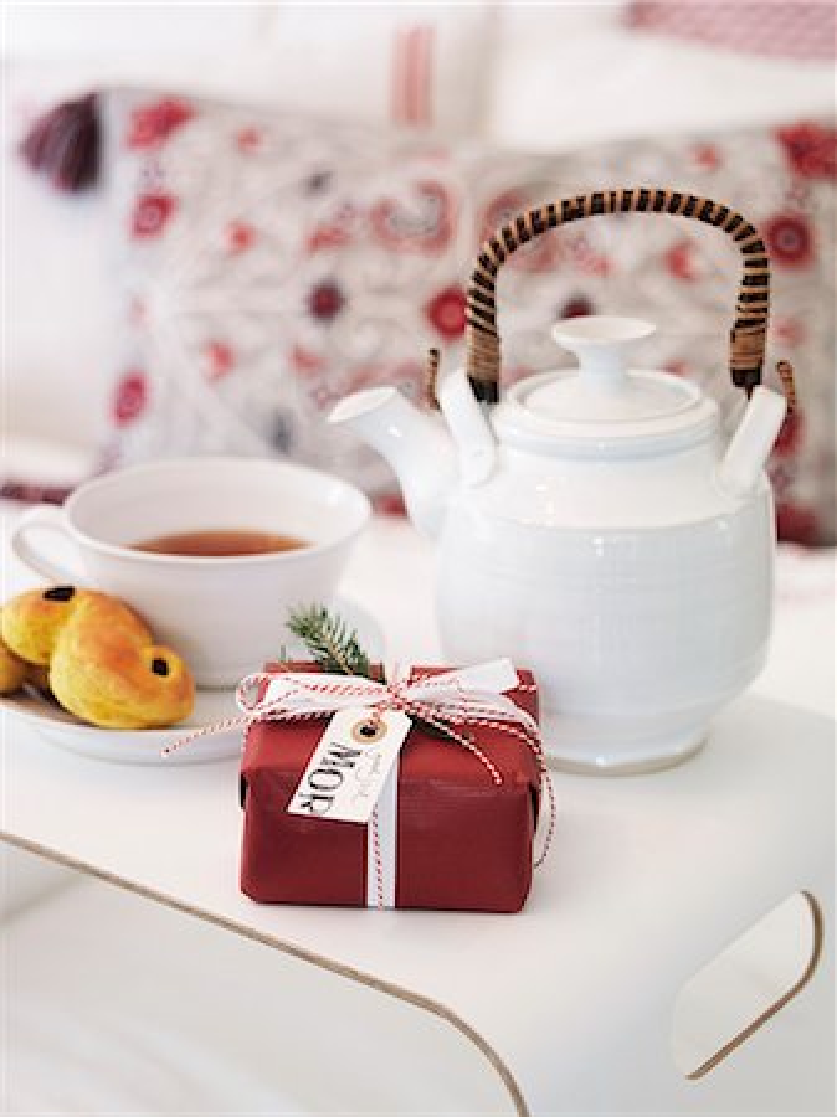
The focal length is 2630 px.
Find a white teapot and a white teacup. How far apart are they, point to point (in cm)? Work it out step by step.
White teapot: pixel (599, 515), depth ≈ 106.8 cm
White teacup: pixel (204, 587), depth ≈ 113.9 cm
Difference across the image ≈ 16.9 cm
Depth difference = 113.9 - 106.8 = 7.1 cm
Straight-line distance = √(difference across the image² + depth difference²) = √(16.9² + 7.1²) = 18.3 cm
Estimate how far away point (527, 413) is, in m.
1.093
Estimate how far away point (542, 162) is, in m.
1.592
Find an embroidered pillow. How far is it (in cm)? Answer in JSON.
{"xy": [396, 256], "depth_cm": 159.5}
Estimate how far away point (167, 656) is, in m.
1.124
